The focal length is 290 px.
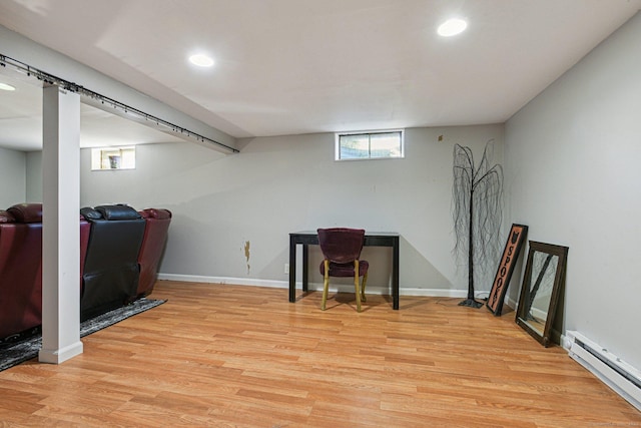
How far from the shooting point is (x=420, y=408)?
1.57 metres

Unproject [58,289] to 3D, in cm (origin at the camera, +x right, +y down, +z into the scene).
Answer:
(-179, 51, 201)

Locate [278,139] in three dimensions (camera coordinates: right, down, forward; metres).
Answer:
(-0.60, -1.07, 4.23)

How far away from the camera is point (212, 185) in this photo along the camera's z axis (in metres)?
4.44

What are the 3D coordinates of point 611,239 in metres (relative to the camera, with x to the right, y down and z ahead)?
(1.83, 0.16, 1.85)

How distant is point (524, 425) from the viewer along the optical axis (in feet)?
4.71

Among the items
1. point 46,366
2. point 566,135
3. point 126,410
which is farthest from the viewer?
point 566,135

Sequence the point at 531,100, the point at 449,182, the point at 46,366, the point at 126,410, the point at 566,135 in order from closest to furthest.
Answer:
the point at 126,410 < the point at 46,366 < the point at 566,135 < the point at 531,100 < the point at 449,182

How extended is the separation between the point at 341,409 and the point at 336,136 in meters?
3.26

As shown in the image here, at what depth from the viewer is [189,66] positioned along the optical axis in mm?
2223

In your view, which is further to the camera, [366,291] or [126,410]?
[366,291]

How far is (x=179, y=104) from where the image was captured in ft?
10.00

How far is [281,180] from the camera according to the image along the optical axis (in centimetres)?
421

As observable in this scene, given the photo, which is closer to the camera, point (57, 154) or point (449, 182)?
point (57, 154)

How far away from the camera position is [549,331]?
230cm

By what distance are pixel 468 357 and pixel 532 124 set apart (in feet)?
7.47

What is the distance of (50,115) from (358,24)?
2.12 meters

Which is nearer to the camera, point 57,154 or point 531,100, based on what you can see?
point 57,154

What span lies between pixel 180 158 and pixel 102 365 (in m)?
3.26

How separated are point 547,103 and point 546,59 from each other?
24.9 inches

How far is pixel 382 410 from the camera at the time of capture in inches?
61.1

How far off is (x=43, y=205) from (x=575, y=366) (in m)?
3.81

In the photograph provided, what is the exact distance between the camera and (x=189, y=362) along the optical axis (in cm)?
206
